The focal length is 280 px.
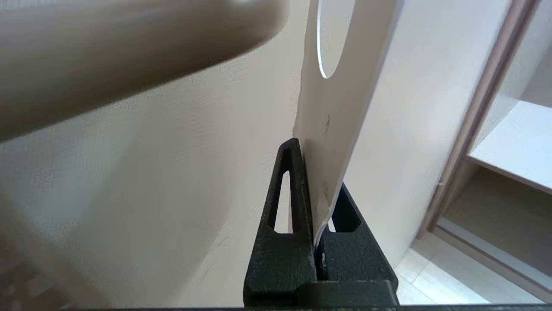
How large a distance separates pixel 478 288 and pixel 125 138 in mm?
1217

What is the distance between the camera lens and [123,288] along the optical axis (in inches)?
9.14

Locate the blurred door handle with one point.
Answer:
[129, 52]

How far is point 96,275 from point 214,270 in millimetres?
124

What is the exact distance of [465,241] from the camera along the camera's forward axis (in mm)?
1057

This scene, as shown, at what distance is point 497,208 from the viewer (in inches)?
44.56

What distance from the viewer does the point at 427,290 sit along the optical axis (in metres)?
0.98

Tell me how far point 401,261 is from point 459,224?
0.28m

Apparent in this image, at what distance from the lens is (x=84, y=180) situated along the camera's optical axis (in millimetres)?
175

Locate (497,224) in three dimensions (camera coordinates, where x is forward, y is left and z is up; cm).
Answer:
(108.3, -86.5, -24.5)

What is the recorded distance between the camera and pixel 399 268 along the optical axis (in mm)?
1042

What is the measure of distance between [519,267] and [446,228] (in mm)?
244

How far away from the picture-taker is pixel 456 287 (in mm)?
980

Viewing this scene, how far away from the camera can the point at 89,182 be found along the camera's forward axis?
0.18 m

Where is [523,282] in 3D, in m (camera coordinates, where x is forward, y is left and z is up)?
(0.953, -0.849, -0.413)
